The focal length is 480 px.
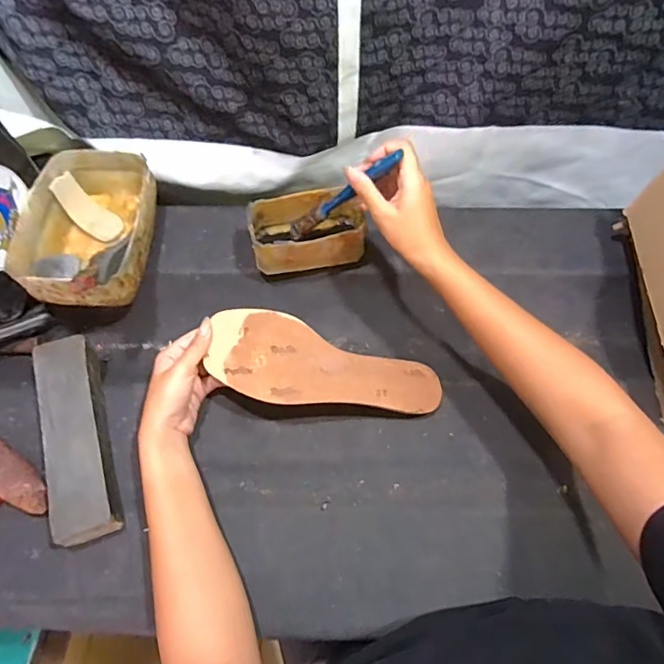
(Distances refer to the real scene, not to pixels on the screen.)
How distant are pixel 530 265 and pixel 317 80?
35.3cm

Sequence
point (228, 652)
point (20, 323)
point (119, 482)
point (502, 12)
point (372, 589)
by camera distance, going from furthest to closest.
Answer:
1. point (502, 12)
2. point (20, 323)
3. point (119, 482)
4. point (372, 589)
5. point (228, 652)

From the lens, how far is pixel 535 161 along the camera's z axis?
80.9 cm

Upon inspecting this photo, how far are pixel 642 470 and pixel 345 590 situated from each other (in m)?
0.26

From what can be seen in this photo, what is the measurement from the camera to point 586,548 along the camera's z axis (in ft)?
1.43

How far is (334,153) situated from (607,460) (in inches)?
22.58

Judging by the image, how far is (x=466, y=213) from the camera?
2.015 feet

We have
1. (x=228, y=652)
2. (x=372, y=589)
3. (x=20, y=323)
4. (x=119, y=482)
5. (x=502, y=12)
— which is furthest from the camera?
(x=502, y=12)

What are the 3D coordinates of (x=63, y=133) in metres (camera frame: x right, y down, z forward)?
(-0.383, -0.283, 0.689)

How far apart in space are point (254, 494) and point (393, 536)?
136mm

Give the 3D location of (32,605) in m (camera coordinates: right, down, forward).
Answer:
(-0.255, 0.233, 0.411)

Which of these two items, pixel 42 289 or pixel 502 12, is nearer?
pixel 42 289

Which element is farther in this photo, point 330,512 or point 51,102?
point 51,102

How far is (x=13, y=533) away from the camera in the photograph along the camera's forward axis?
44.0 centimetres

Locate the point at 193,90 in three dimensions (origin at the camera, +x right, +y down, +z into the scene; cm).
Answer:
(-18.7, -32.6, 65.1)

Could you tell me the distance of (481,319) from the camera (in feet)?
1.38

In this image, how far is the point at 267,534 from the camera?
0.45 meters

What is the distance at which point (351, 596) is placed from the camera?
1.374 ft

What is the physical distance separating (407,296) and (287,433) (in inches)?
8.48

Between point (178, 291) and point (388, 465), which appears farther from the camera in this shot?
point (178, 291)

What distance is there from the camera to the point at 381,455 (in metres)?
0.48

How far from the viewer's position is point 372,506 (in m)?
0.45

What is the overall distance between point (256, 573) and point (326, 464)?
114 millimetres
